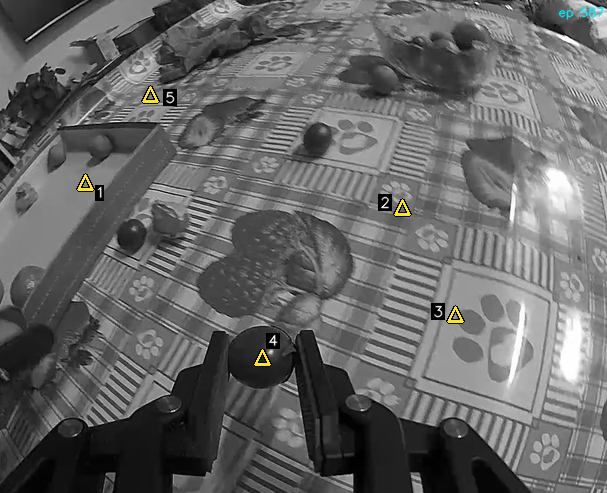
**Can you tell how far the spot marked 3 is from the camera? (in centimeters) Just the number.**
15.2

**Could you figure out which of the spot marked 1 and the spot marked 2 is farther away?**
spot marked 1

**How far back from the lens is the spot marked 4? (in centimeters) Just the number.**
10.7

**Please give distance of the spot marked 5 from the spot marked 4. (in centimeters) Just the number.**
41.0

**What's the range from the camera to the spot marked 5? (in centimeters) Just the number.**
37.5

